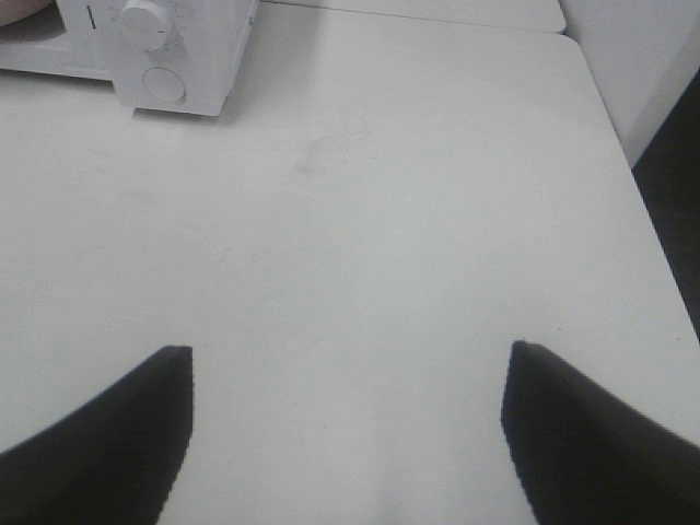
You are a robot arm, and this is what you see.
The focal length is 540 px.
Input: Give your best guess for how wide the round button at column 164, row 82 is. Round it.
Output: That'd be about 4 centimetres.
